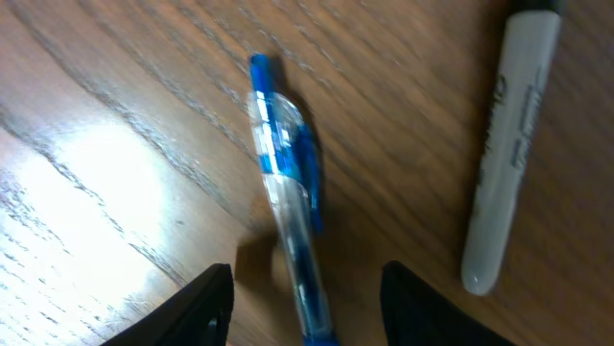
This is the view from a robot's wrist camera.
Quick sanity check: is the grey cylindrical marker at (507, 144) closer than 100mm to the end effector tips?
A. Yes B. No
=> A. Yes
